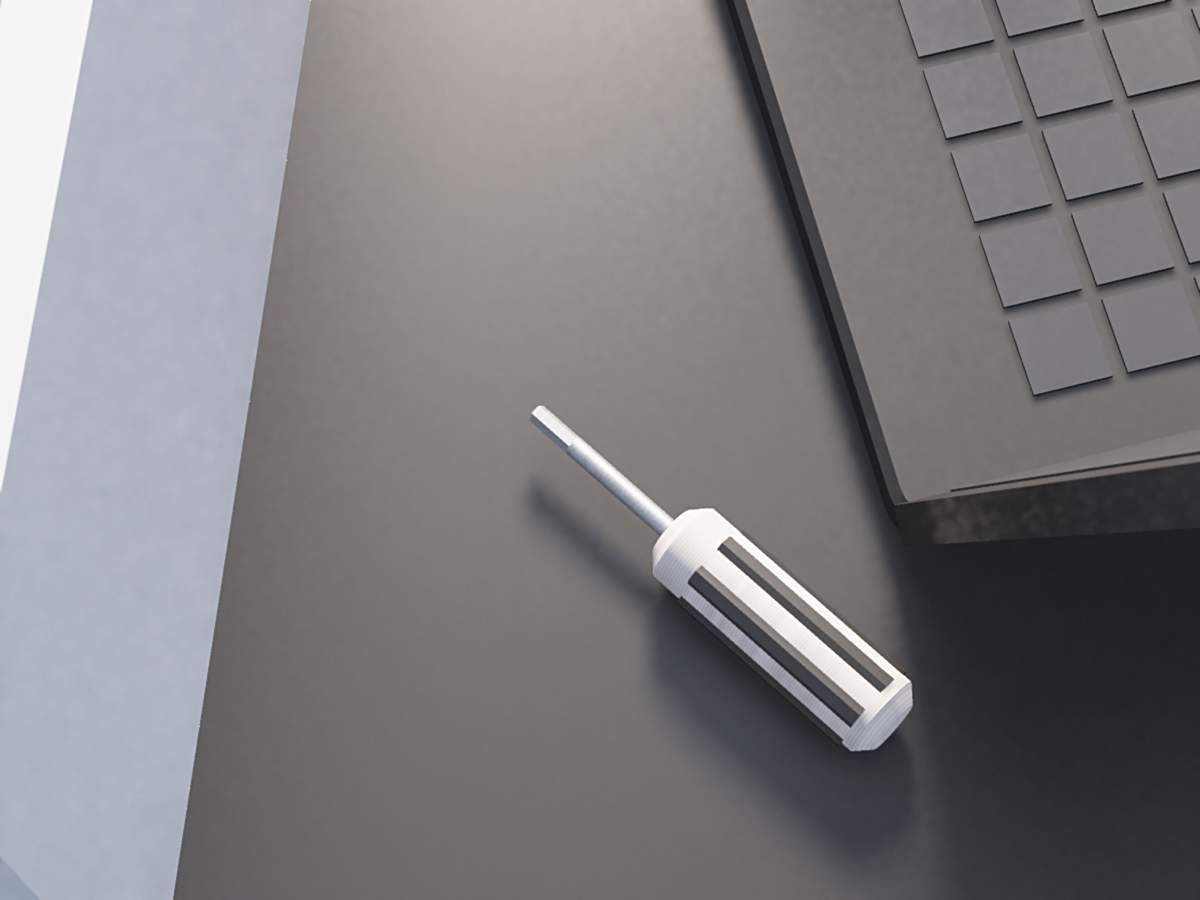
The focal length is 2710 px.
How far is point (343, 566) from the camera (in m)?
0.521
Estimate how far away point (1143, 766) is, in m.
0.508
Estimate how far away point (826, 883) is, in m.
0.500
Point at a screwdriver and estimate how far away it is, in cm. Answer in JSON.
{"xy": [762, 612], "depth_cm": 50.0}
